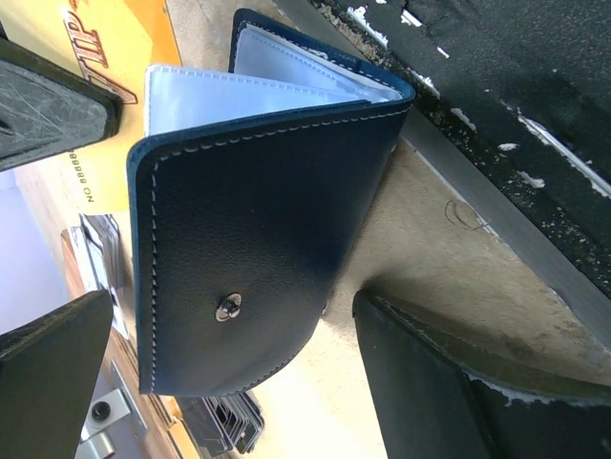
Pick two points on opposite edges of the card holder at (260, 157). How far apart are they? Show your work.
Actual span ≈ 10.8 cm
Edges: (152, 391), (302, 34)
Span in the image = sqrt((302 - 152)^2 + (391 - 34)^2) = 387 px
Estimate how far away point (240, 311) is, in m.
0.114
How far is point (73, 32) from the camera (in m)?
0.115
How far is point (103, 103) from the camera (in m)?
0.118
